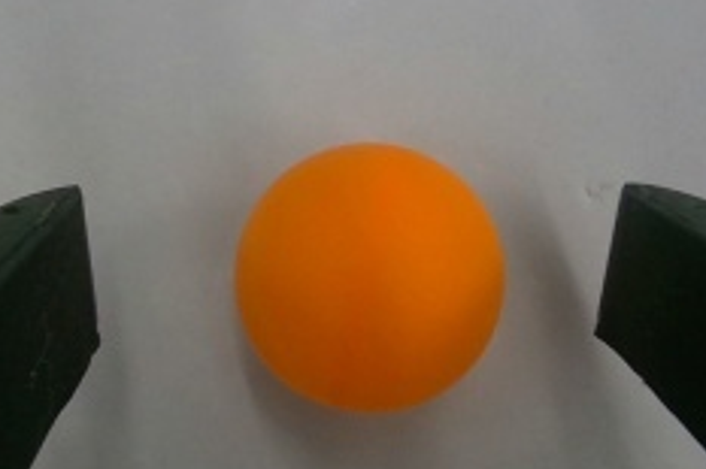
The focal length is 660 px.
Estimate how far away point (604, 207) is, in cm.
11.9
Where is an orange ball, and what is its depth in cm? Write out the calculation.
Pixel: (368, 276)
Endpoints: (234, 278), (504, 278)
Size in the image = 504 − 234 = 270 px
Real size ≈ 3.9 cm
Depth = focal length × real size ÷ size in the image = 660 × 3.9 ÷ 270 = 9.5 cm
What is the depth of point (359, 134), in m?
0.124
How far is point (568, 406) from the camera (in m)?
0.115
